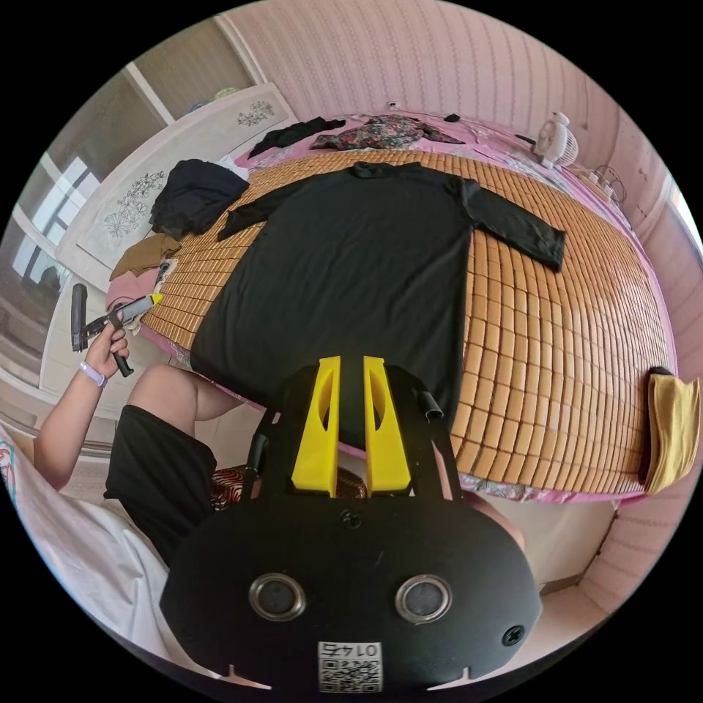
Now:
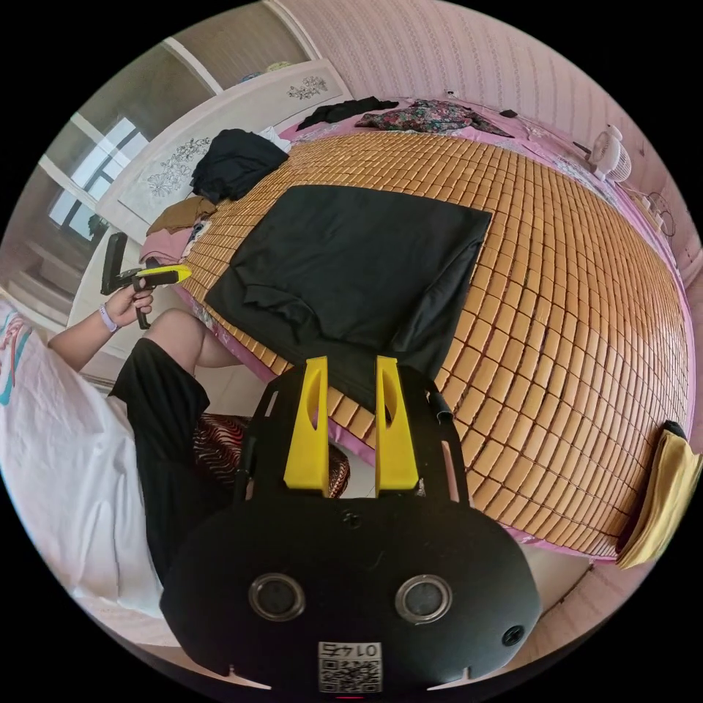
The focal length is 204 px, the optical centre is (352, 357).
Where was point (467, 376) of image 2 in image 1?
[476, 369]
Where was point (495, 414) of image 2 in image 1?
[506, 394]
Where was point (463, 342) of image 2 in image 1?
[465, 341]
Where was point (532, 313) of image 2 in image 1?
[514, 304]
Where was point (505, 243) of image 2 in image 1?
[477, 247]
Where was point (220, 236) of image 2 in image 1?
[192, 274]
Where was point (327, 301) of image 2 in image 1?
[334, 325]
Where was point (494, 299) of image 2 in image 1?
[481, 298]
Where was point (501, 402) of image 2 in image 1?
[507, 383]
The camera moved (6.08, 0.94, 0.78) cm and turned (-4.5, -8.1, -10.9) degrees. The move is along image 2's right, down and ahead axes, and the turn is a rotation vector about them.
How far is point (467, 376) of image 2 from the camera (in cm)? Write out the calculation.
Same point in image 1: (476, 369)
Lens distortion: too large to triangulate
Estimated depth ≈ 20.6 cm
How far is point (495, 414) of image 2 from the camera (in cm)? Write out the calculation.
Same point in image 1: (506, 394)
Lens distortion: too large to triangulate
Estimated depth ≈ 18.5 cm
